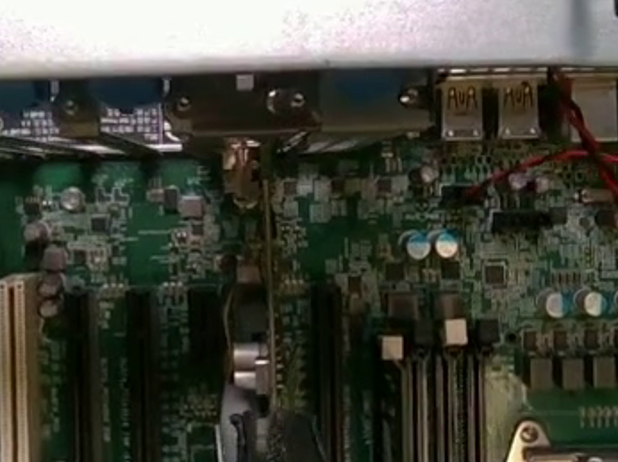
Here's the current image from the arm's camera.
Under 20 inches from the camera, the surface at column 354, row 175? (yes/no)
yes
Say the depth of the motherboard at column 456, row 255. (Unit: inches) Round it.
10 inches
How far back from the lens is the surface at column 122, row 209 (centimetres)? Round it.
23 centimetres
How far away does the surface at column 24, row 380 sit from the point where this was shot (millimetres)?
220 millimetres
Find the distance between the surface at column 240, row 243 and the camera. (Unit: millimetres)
238 millimetres
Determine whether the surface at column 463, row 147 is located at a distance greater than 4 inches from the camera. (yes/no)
yes
